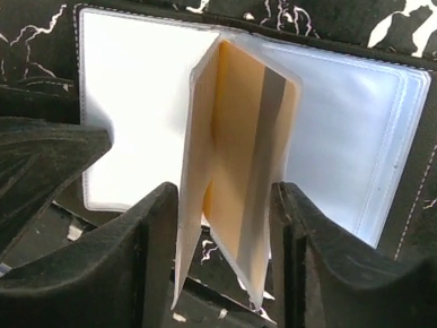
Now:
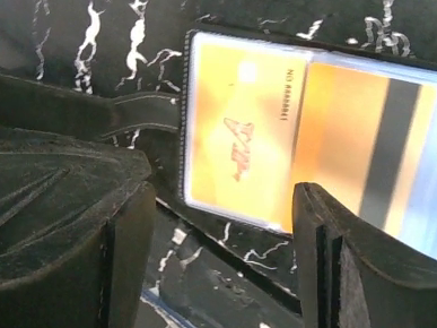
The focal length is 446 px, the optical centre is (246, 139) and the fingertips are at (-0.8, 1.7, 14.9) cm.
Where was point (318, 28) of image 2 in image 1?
[209, 1]
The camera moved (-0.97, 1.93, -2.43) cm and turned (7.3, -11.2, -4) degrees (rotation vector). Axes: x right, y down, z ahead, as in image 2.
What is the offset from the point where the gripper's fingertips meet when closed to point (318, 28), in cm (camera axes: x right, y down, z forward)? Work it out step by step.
In image 1: (209, 1)
Lens distortion: small
Without the rotation = (209, 1) rotated by (-7.3, 11.2, 4) degrees = (304, 62)
Shift in y = 62 - 28 = 34 px
Pixels from centre = 62 - 139 = -77 px
Depth = (focal length · move down - pixels from centre · move ahead) / shift = (446 · 1.93 - (-77) · (-2.43)) / 34 = (860.78 - 187.11) / 34 = 673.67 / 34 = 19.8 cm
Right of the camera = (x - centre x) · depth / focal length = (318 - 246) · 19.8 / 446 = 3.2 cm
Down from the camera = (y - centre y) · depth / focal length = (28 - 139) · 19.8 / 446 = -4.9 cm
From the fingertips = (right, down, depth) - fingertips = (3.2, -4.9, 19.8) - (-0.8, 1.7, 14.9) = (4.0, -6.6, 4.9) cm
If I closed now, would that point be between the fingertips? no
